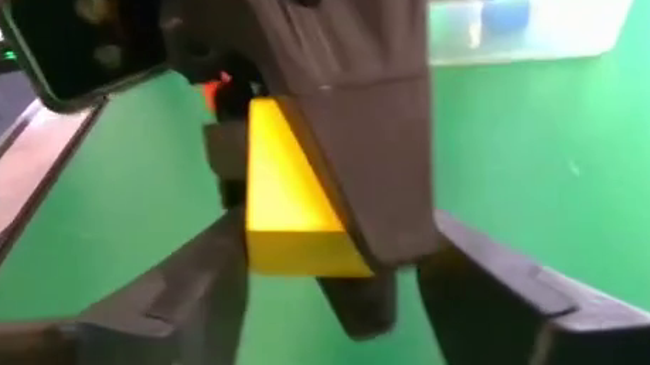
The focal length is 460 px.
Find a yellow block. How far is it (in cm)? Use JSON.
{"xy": [299, 239], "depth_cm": 8.8}
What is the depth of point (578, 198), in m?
0.256
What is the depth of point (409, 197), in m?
0.085
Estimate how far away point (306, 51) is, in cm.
9.3
